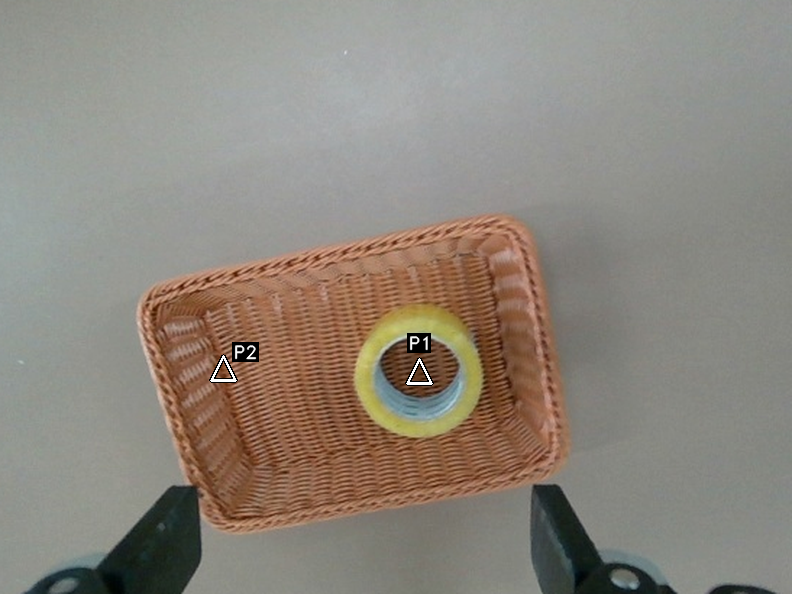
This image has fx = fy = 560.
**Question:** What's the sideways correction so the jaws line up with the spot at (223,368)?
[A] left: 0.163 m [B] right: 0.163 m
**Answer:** [A]

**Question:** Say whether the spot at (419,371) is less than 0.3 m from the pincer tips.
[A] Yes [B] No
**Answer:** [B]

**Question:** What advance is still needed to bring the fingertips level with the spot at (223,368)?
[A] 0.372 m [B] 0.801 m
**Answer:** [A]

